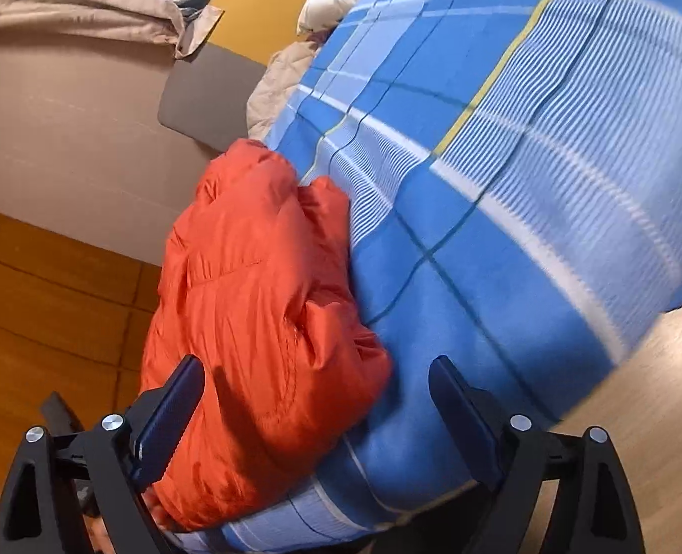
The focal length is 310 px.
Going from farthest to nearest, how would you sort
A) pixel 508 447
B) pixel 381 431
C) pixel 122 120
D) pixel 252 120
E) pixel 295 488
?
pixel 122 120 > pixel 252 120 > pixel 295 488 > pixel 381 431 > pixel 508 447

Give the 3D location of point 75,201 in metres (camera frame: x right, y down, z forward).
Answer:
(-1.481, -0.431, 1.228)

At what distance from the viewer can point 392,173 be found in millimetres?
194

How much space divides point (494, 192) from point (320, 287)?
0.09 m

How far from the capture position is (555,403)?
8.9cm

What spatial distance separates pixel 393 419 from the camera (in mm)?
137

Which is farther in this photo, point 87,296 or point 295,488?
point 87,296

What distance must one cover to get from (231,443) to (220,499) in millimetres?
61

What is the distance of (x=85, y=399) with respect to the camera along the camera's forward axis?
892 mm

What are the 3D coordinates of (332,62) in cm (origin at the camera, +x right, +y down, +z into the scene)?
(-0.6, -30.9, 36.8)

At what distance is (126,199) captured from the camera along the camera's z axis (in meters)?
1.36

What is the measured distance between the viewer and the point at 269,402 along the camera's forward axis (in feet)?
0.41

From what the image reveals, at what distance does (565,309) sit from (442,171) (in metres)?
0.10

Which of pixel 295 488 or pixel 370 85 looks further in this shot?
pixel 370 85

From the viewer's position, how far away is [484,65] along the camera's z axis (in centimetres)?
14.5

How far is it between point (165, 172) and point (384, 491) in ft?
5.45

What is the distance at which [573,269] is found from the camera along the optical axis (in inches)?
3.61

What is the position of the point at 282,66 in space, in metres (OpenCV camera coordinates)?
(-0.169, -0.659, 0.794)

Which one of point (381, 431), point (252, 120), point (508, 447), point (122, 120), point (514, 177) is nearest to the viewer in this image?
point (508, 447)

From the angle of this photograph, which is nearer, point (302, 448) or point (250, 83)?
point (302, 448)

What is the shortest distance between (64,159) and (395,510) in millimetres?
1901

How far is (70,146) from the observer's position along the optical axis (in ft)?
3.38

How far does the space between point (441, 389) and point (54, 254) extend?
6.504 feet
